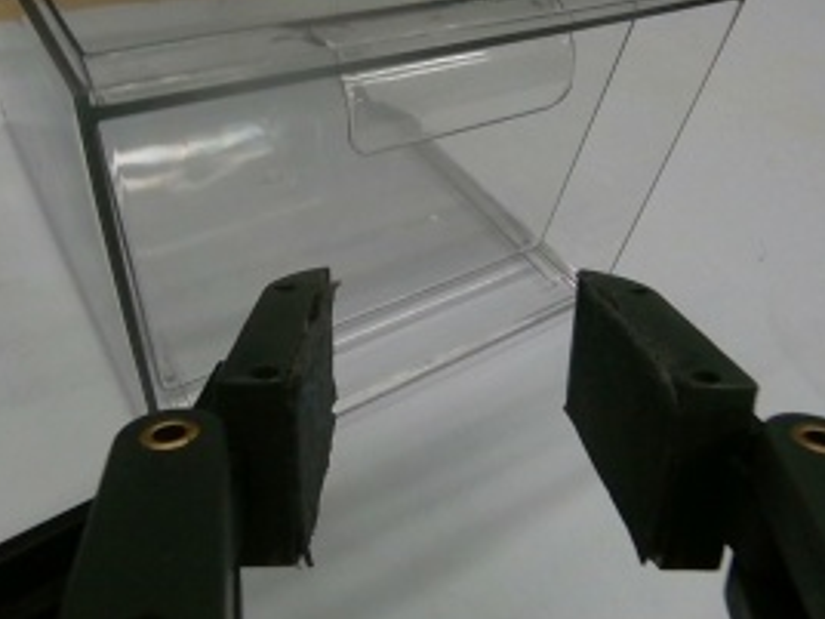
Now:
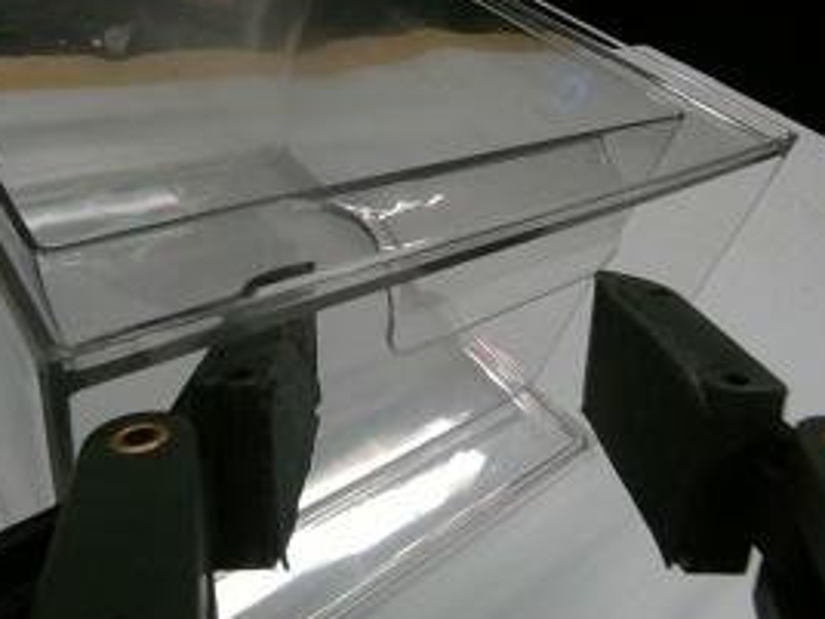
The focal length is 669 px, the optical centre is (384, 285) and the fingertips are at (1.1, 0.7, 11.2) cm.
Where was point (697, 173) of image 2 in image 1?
[629, 9]
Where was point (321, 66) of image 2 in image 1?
out of view
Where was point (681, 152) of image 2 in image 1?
out of view
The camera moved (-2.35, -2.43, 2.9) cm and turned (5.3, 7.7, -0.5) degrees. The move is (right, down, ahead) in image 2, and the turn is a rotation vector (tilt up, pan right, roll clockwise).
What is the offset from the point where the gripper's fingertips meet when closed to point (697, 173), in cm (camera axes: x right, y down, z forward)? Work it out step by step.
Same point in image 1: (629, 9)
Lens distortion: small
Corrected for the turn = (629, 9) rotated by (-5.3, -7.7, 0.5) degrees = (527, 89)
Parallax in x = 527 - 697 = -170 px
Pixels from centre = 527 - 384 = 143 px
Depth = (focal length · move right - pixels from centre · move ahead) / parallax = (669 · (-2.35) - 143 · 2.9) / (-170) = (-1572.15 - 414.7) / (-170) = -1986.85 / (-170) = 11.7 cm
Right of the camera = (x - centre x) · depth / focal length = (697 - 384) · 11.7 / 669 = 5.5 cm
Down from the camera = (y - centre y) · depth / focal length = (173 - 285) · 11.7 / 669 = -2.0 cm
Offset = (right, down, depth) - fingertips = (5.5, -2.0, 11.7) - (1.1, 0.7, 11.2) = (4.4, -2.7, 0.5) cm
Between the fingers? no
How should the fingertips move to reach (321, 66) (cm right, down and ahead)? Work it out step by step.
Same point in image 1: out of view, so can't triangulate
Depth by eye ≈ 27.2 cm
Right of the camera = (x - centre x) · depth / focal length = (321 - 384) · 27.2 / 669 = -2.6 cm
Down from the camera = (y - centre y) · depth / focal length = (66 - 285) · 27.2 / 669 = -8.9 cm
Offset = (right, down, depth) - fingertips = (-2.6, -8.9, 27.2) - (1.1, 0.7, 11.2) = (-3.7, -9.6, 16.0) cm
Between the fingers? no
